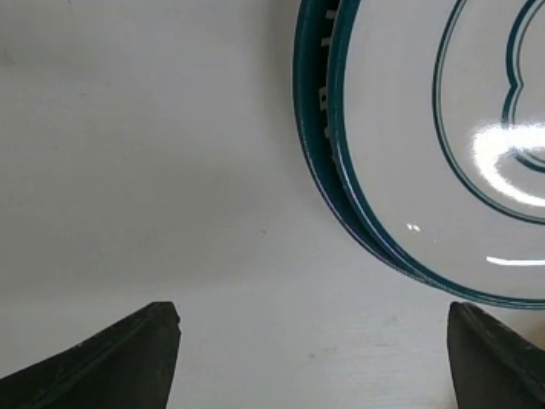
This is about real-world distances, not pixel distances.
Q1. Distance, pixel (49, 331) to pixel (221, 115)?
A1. 4.7 inches

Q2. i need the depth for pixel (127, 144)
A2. 8.0 inches

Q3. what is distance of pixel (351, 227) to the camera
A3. 7.9 inches

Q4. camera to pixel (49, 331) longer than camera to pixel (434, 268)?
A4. yes

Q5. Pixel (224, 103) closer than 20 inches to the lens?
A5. yes

